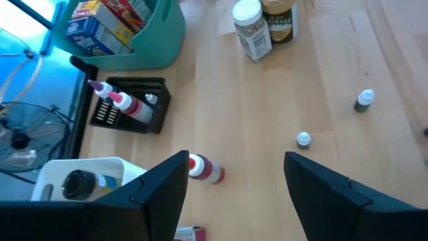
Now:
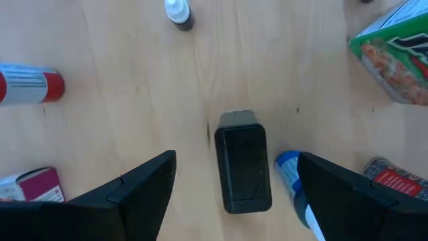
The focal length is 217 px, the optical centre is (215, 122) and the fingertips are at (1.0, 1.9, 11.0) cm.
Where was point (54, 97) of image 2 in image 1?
[219, 181]
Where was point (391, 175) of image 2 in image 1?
out of view
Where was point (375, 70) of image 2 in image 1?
out of view
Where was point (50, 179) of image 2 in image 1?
[203, 236]
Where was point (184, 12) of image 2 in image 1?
[308, 140]
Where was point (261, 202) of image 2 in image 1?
out of view
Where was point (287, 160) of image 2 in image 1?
out of view
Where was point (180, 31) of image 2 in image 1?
[299, 149]
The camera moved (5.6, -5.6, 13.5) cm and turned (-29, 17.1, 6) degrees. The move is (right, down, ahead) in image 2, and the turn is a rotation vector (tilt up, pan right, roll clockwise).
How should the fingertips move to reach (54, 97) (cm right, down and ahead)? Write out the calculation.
Same point in image 1: (219, 181)
Lens distortion: small
Without the rotation = (219, 181) rotated by (29, -17.1, -6) degrees = (152, 71)
Shift in x = 152 - 54 = 98 px
Pixels from centre = 152 - 215 = -63 px
Depth = (focal length * move right - pixels from centre * move ahead) / shift = (217 * 5.6 - (-63) * 13.5) / 98 = (1215.2 - (-850.5)) / 98 = 2065.7 / 98 = 21.1 cm
Right of the camera: about -15.9 cm
Down from the camera: about -2.5 cm
From the fingertips = (right, down, depth) - fingertips = (-15.9, -2.5, 21.1) - (1.0, 1.9, 11.0) = (-16.9, -4.4, 10.1) cm
Between the fingers? no
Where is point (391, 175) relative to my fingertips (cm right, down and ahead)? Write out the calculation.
Same point in image 1: out of view, so can't triangulate
Depth: about 18.0 cm
Right of the camera: about 14.8 cm
Down from the camera: about 4.4 cm
From the fingertips = (right, down, depth) - fingertips = (14.8, 4.4, 18.0) - (1.0, 1.9, 11.0) = (13.8, 2.5, 7.0) cm
Between the fingers? no
